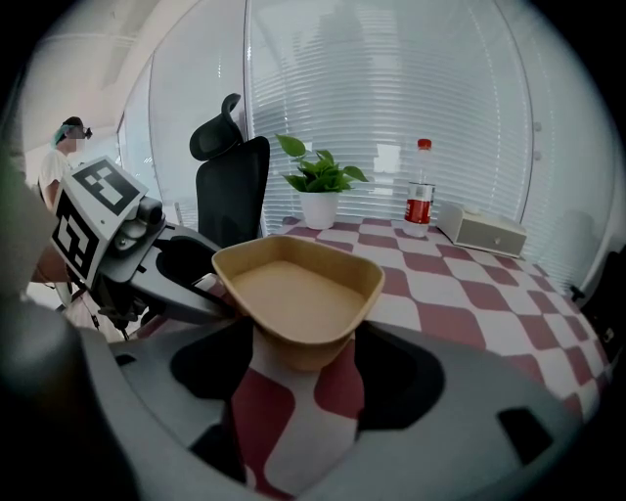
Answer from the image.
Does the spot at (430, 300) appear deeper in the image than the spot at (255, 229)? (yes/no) no
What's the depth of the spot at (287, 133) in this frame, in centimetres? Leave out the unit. 45.5
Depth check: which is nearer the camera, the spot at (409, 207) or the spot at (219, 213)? spot at (409, 207)
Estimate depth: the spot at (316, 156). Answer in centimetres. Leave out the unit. 46.4
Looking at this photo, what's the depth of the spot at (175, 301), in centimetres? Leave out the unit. 9.1
